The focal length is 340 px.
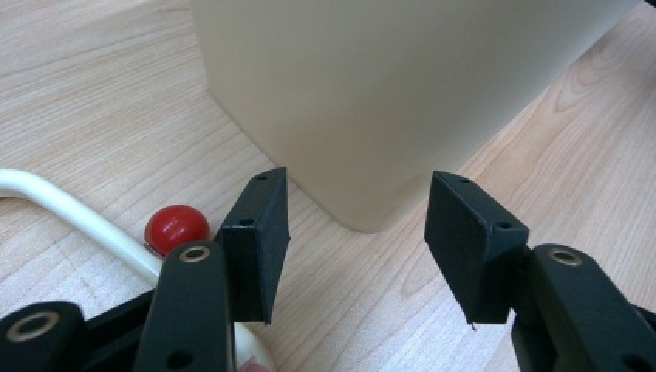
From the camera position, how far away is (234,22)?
0.13m

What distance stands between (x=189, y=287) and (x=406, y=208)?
0.10 meters

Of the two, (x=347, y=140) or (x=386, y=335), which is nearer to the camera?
(x=347, y=140)

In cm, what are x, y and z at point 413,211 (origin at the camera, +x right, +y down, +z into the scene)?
(4.6, 1.3, 18.0)

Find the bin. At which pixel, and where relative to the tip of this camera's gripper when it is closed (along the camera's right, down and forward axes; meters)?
(387,93), offset (0.008, -0.034, -0.017)

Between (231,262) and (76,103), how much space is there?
0.16 metres

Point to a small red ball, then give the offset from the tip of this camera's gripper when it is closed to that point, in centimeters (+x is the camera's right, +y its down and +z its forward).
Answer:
[177, 228], offset (-6.9, 0.9, 1.9)

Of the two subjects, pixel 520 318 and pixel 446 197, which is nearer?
pixel 520 318

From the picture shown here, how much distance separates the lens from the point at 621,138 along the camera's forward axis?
23.9 cm

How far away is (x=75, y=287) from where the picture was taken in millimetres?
135

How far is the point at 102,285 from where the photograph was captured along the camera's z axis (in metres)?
0.14

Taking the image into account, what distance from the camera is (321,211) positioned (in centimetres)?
17.0

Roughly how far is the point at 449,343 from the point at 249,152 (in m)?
0.13

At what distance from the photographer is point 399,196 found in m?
0.13

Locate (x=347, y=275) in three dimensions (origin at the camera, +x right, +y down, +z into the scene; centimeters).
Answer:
(0.9, 4.1, 15.7)

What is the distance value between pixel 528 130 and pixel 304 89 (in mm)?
177

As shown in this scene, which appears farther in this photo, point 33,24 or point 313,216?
point 33,24

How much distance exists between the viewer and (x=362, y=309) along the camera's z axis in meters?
0.15

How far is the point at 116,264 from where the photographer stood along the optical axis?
0.14 m
